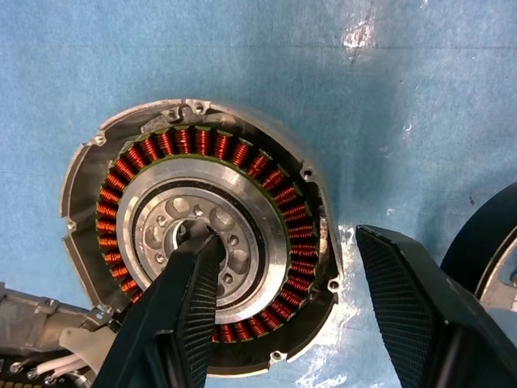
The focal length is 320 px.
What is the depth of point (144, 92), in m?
0.123
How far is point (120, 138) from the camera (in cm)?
11.0
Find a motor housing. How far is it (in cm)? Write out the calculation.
Pixel: (241, 260)
Opposite edges: (77, 149), (336, 302)
Size in pixels = √((336 − 77)² + (302 − 149)²) = 301 px
Physical size ≈ 9.6 cm
Distance from the camera = focal length × physical size ÷ size in pixels = 320 × 9.6 ÷ 301 = 10.2 cm
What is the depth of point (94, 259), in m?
0.121
